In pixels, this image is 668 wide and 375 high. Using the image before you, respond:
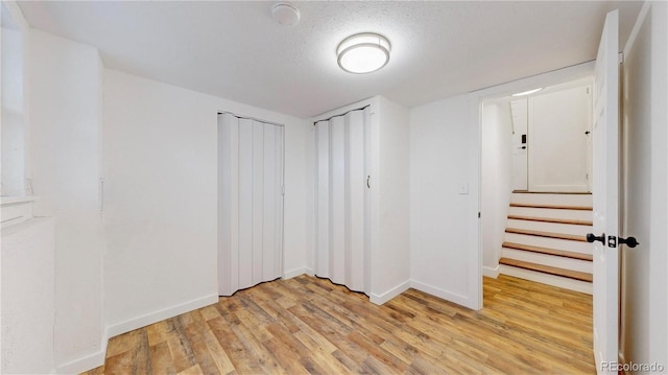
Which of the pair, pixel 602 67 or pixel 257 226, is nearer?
pixel 602 67

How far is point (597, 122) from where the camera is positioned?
153 cm

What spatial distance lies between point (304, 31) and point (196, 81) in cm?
126

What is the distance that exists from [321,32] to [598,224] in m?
2.06

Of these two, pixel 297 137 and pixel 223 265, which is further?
pixel 297 137

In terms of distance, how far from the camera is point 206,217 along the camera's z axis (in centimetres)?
243

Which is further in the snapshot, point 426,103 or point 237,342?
point 426,103

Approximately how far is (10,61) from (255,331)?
2.35m

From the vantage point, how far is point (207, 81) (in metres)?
2.14

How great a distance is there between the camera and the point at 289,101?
2662 mm

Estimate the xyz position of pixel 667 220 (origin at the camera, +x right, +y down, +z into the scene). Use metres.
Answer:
(1.34, 0.13, 0.95)

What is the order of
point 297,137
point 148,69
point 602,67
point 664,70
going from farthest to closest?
1. point 297,137
2. point 148,69
3. point 602,67
4. point 664,70

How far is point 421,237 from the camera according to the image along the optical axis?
283 cm

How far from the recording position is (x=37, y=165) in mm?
1462

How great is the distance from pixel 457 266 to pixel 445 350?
971mm

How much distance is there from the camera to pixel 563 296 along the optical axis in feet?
8.36

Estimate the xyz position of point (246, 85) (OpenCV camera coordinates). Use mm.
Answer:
(-818, -960, 2217)

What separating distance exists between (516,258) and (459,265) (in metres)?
1.45

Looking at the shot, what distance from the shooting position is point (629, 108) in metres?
1.46

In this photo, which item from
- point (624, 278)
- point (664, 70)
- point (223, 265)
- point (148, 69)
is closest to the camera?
point (664, 70)

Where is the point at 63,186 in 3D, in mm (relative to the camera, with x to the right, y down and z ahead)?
(-1756, -7, 1531)

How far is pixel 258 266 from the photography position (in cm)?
292

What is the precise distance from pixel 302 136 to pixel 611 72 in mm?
2832
